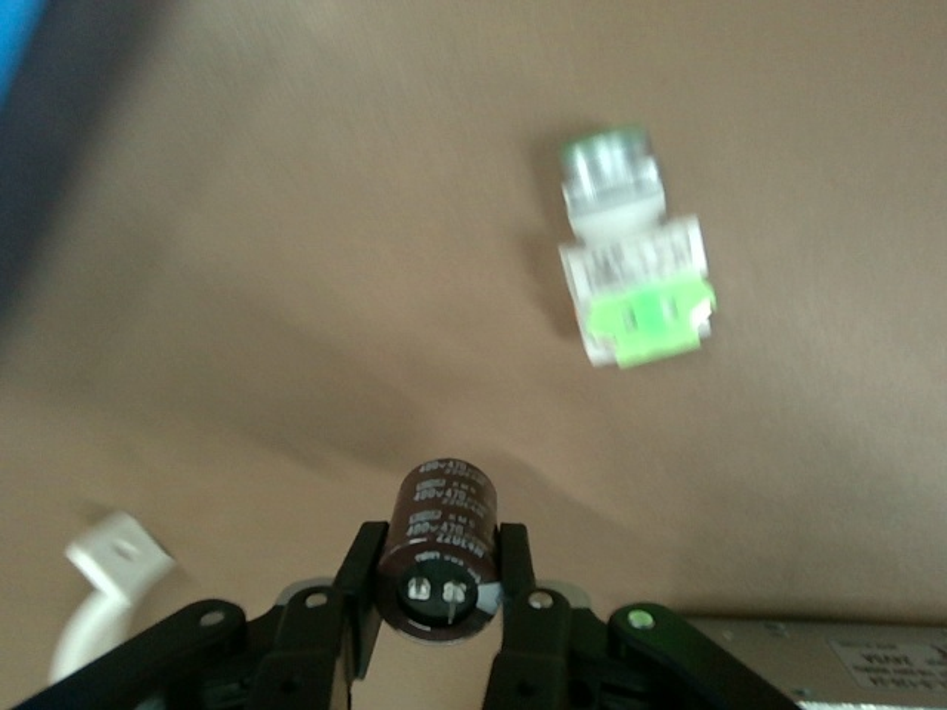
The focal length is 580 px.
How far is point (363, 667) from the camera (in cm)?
13.0
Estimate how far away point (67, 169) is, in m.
0.185
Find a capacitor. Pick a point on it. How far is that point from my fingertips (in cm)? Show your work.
Where the fingertips would meet: pixel (442, 578), depth: about 16.4 cm
Capacitor: pixel (438, 576), depth: about 13.4 cm
Ahead = object depth - fingertip depth = 13.4 - 16.4 = -3.0 cm
Right of the fingertips: about 0.1 cm
Down from the fingertips: about -1.2 cm
Straight-line distance = sqrt(ahead^2 + right^2 + down^2) = sqrt((-3.0)^2 + 0.1^2 + (-1.2)^2) = 3.2 cm
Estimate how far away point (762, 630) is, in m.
0.213
